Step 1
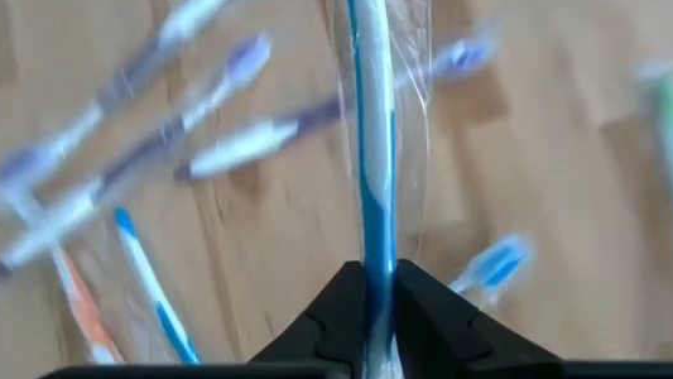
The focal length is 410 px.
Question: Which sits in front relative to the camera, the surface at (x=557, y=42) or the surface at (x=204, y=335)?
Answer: Should be the surface at (x=204, y=335).

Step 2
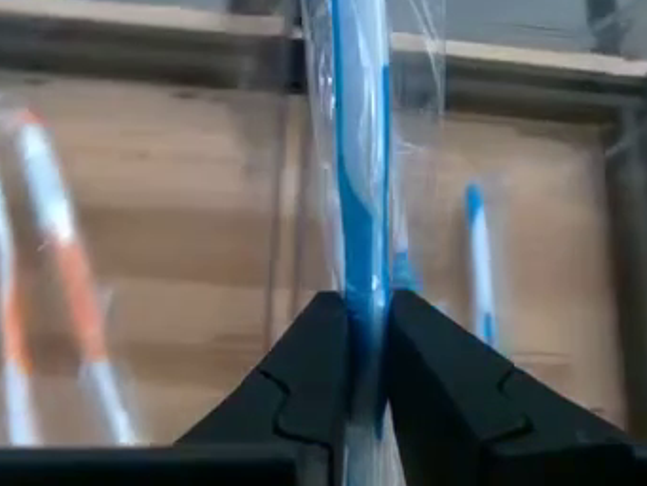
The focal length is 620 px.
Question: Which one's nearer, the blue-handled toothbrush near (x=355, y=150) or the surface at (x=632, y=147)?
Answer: I'd say the blue-handled toothbrush near (x=355, y=150).

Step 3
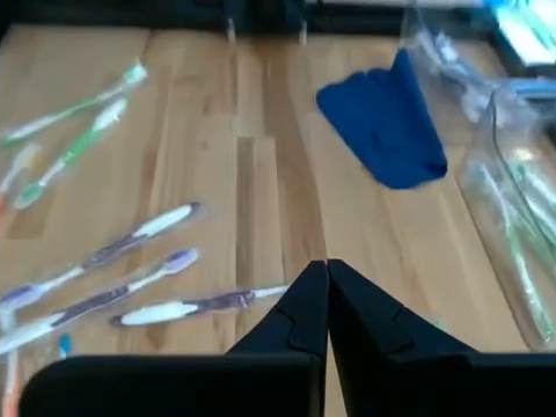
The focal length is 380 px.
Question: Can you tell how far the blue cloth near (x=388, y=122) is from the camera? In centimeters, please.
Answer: Close to 46.8 cm.

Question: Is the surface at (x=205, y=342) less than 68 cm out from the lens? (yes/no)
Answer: Yes

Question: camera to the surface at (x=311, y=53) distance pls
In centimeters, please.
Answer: Depth: 54.9 cm.

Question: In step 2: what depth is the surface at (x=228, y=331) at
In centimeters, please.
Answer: About 26.8 cm from the camera.

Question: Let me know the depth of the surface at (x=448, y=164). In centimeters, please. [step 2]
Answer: Looks like 29.8 cm.

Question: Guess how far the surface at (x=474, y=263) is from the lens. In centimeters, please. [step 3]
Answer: Approximately 36.5 cm.

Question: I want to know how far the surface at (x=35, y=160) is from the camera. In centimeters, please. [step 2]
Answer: Somewhere near 27.7 cm.

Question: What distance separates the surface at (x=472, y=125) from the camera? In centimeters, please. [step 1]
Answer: 22.9 cm or so.

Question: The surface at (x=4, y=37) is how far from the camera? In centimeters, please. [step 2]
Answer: The camera is 27.7 cm from the surface at (x=4, y=37).

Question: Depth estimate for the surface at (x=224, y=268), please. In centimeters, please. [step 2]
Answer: Roughly 27.5 cm from the viewpoint.

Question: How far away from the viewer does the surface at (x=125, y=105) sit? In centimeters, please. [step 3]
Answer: It's about 46.0 cm away.

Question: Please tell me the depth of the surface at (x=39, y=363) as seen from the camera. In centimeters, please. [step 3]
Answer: The surface at (x=39, y=363) sits about 29.3 cm away.

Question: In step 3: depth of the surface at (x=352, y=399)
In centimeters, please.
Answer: 7.6 cm from the camera.

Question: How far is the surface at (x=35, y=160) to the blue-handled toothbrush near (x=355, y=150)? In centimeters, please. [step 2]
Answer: Estimated: 22.3 cm.

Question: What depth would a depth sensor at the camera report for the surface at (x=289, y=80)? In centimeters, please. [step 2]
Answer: It's roughly 29.8 cm from the lens.

